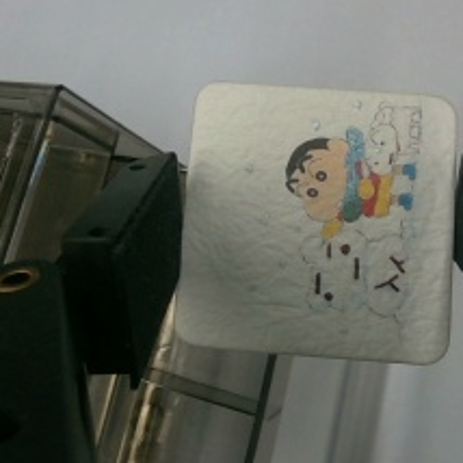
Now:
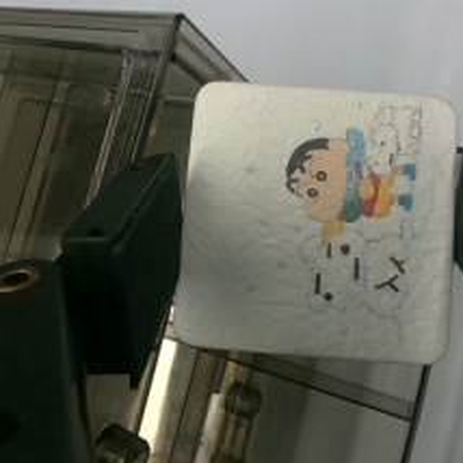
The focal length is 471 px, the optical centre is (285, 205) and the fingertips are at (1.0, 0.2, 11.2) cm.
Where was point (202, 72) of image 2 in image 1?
[85, 127]
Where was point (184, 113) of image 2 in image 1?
[70, 158]
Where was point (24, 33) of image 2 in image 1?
out of view
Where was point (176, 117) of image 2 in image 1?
[63, 165]
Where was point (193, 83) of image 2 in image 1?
[76, 136]
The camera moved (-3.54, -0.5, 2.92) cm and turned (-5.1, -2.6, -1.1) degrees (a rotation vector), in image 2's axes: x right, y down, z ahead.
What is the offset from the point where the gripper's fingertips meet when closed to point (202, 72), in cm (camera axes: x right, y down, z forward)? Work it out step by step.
Match in image 1: (85, 127)
Lens distortion: small
With the camera's turn undone = (85, 127) rotated by (5.1, 2.6, 1.1) degrees = (108, 81)
Parallax in x = 108 - 202 = -94 px
Pixels from centre = 108 - 285 = -177 px
Depth = (focal length * move right - pixels from centre * move ahead) / parallax = (471 * (-3.54) - (-177) * 2.92) / (-94) = (-1667.34 - (-516.84)) / (-94) = -1150.5 / (-94) = 12.2 cm
Right of the camera = (x - centre x) * depth / focal length = (202 - 285) * 12.2 / 471 = -2.1 cm
Down from the camera = (y - centre y) * depth / focal length = (72 - 205) * 12.2 / 471 = -3.4 cm
From the fingertips = (right, down, depth) - fingertips = (-2.1, -3.4, 12.2) - (1.0, 0.2, 11.2) = (-3.1, -3.6, 1.0) cm
Between the fingers? no
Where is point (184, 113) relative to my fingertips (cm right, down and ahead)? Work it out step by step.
Match in image 1: (70, 158)
Lens distortion: small
With the camera's turn undone = (70, 158) rotated by (5.1, 2.6, 1.1) degrees = (94, 113)
Parallax in x = 94 - 184 = -90 px
Pixels from centre = 94 - 285 = -191 px
Depth = (focal length * move right - pixels from centre * move ahead) / parallax = (471 * (-3.54) - (-191) * 2.92) / (-90) = (-1667.34 - (-557.72)) / (-90) = -1109.62 / (-90) = 12.3 cm
Right of the camera = (x - centre x) * depth / focal length = (184 - 285) * 12.3 / 471 = -2.6 cm
Down from the camera = (y - centre y) * depth / focal length = (113 - 205) * 12.3 / 471 = -2.4 cm
From the fingertips = (right, down, depth) - fingertips = (-2.6, -2.4, 12.3) - (1.0, 0.2, 11.2) = (-3.6, -2.6, 1.1) cm
Between the fingers? no
